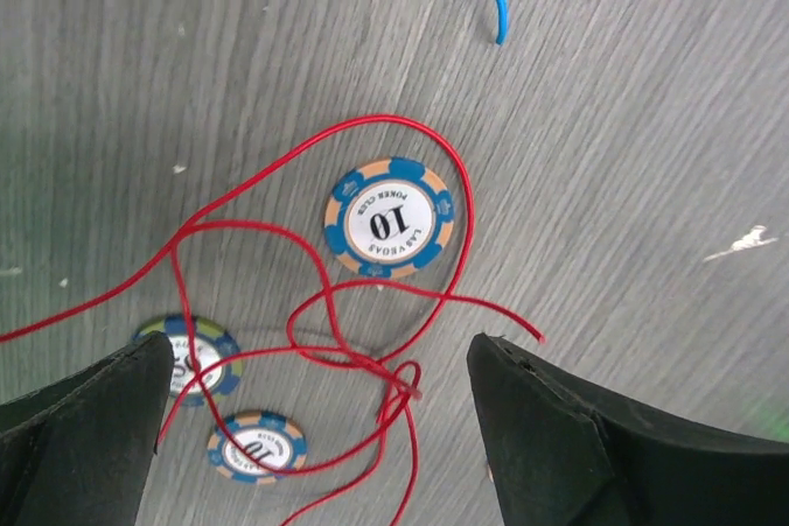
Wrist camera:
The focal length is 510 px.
Estimate the poker chip at pixel <391, 209>'s real width, not how big it looks in the image. Reply in plain English.
Answer:
Around 40 millimeters across.
I'm wondering how far the blue-rimmed chip at pixel <216, 346> is from the poker chip at pixel <391, 209>. Reply in plain English.
Answer:
Roughly 77 millimeters in a straight line.
Let me know the depth of the blue-rimmed chip at pixel <216, 346>. Reply in plain English.
Answer:
Its depth is about 176 millimeters.
